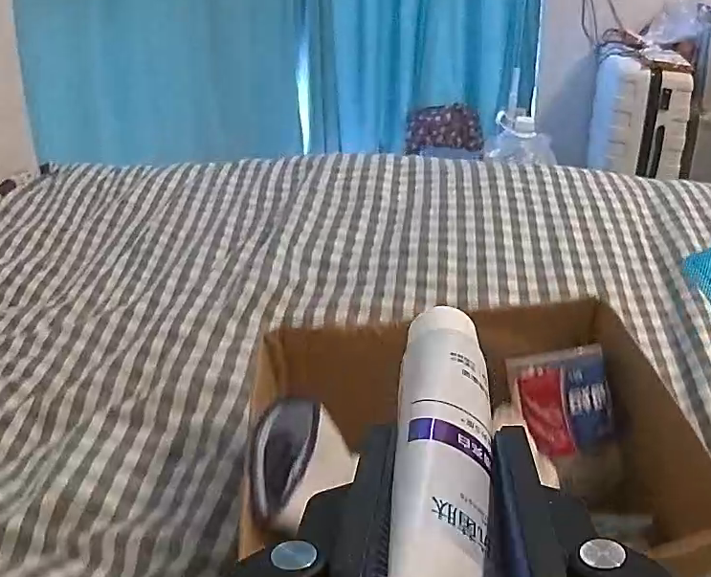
Of the point at [484, 4] and the point at [151, 361], which has the smaller depth?
=> The closer one is the point at [151, 361].
Of the point at [191, 27] and the point at [5, 313], which has the smaller depth?
=> The closer one is the point at [5, 313].
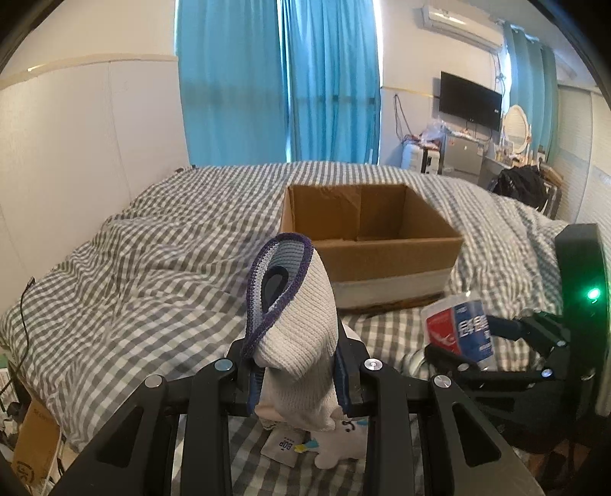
Of the point at [435, 99] and the point at [412, 327], which has the smaller depth?
=> The closer one is the point at [412, 327].
Of the point at [298, 61] and the point at [417, 334], which has the smaller depth?
=> The closer one is the point at [417, 334].
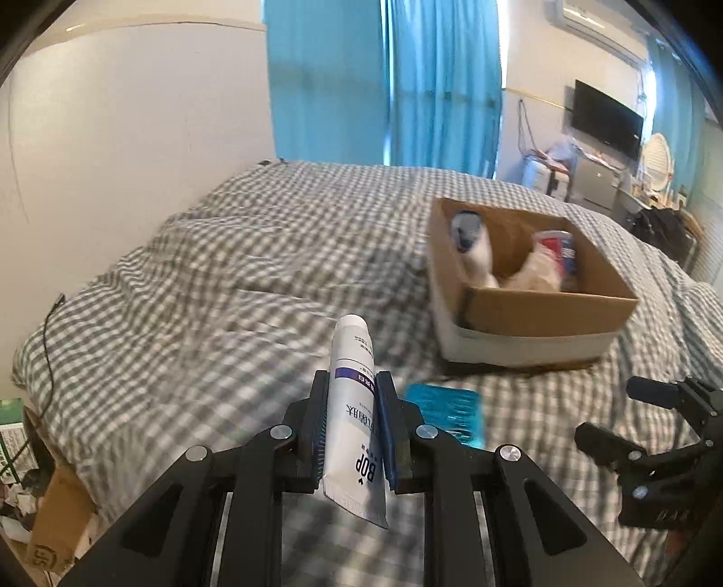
Of the point at [387, 343] and the point at [384, 85], which has the smaller depth?
=> The closer one is the point at [387, 343].
Of the point at [331, 152] and the point at [426, 118], which has the smaller depth?
=> The closer one is the point at [331, 152].
